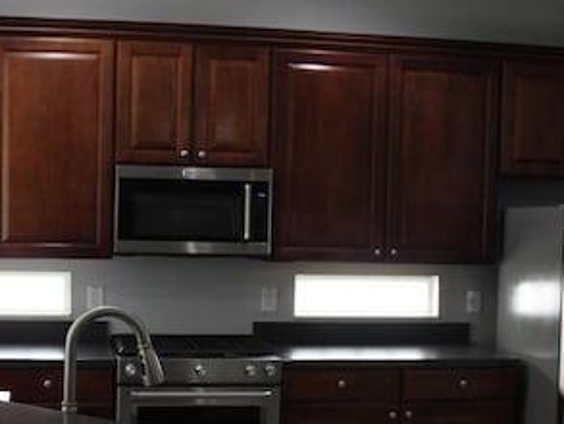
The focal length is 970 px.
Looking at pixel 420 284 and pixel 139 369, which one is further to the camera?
pixel 420 284

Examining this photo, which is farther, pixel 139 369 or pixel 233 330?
pixel 233 330

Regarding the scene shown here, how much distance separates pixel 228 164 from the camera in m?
4.51

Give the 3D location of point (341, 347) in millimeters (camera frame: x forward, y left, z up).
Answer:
(4786, -294, -674)

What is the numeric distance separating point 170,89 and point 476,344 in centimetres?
208

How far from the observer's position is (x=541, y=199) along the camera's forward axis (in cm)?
520

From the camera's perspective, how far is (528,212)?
15.4ft

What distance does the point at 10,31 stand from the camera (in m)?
4.30

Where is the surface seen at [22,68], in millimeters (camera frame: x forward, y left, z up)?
(4306, 1166, 643)

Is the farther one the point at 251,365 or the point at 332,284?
the point at 332,284

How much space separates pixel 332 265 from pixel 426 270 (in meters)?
0.51

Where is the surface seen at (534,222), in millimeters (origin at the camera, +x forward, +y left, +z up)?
(4641, -1173, -55)

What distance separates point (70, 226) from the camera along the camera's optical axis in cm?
434

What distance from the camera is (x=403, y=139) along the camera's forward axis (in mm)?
4742

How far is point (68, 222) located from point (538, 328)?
2226 mm

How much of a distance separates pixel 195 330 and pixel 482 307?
1.53 metres

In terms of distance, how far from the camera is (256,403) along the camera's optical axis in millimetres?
4150

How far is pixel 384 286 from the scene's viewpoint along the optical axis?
201 inches

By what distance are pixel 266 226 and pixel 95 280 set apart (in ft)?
2.95

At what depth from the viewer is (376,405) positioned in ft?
14.3

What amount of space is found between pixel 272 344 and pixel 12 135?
160cm
